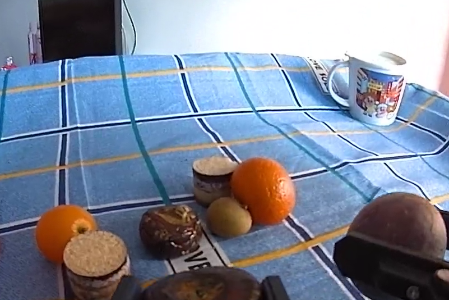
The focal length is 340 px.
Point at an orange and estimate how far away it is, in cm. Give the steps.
Position in the image: (260, 182)
Edge pixels: (242, 162), (286, 216)
Apparent span = sqrt((286 - 242)^2 + (216 - 162)^2) = 70 px
Actual span ≈ 4.6 cm
Depth = focal length * actual span / apparent span = 340 * 4.6 / 70 = 22.3 cm
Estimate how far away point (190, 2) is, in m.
1.355
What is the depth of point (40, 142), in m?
0.331
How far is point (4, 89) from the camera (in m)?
0.360
